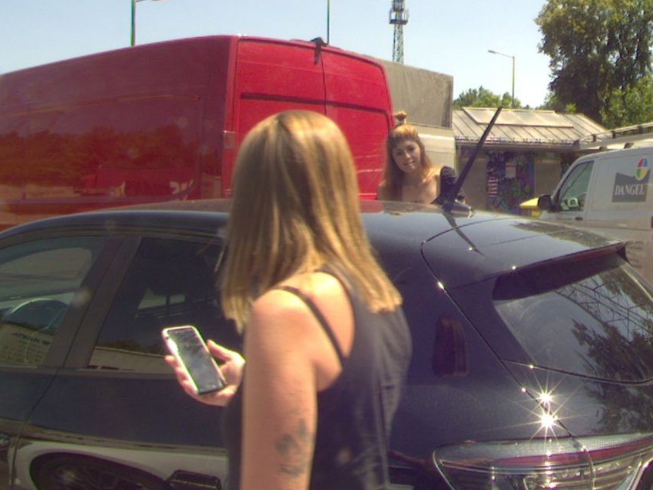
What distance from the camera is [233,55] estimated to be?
512 centimetres

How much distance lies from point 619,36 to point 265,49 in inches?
2397

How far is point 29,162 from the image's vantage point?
269 inches

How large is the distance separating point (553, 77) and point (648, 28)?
8.85 metres

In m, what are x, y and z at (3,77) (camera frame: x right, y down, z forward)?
(-2.86, -1.47, 7.34)

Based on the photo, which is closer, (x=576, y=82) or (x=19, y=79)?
(x=19, y=79)

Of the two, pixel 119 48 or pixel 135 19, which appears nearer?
pixel 119 48

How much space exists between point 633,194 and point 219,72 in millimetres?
4516

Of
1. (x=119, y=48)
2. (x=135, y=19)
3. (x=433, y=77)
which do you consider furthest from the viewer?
(x=135, y=19)

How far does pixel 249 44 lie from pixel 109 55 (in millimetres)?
1451

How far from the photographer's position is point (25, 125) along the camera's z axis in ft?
22.7

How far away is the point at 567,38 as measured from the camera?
192 feet

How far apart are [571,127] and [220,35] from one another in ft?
87.9

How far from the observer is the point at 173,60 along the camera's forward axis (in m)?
5.46

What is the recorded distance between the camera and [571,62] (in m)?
61.7

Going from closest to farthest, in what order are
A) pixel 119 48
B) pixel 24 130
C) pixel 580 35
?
pixel 119 48, pixel 24 130, pixel 580 35

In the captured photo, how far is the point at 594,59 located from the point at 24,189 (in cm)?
5967

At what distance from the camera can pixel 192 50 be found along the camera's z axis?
210 inches

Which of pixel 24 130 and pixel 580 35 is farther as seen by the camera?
pixel 580 35

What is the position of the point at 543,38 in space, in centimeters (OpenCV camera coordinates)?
(1852, -1691, 6187)

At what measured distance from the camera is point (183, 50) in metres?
5.40

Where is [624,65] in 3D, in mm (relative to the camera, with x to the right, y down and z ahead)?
(23863, -13761, 57078)

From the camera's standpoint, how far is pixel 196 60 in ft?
17.4
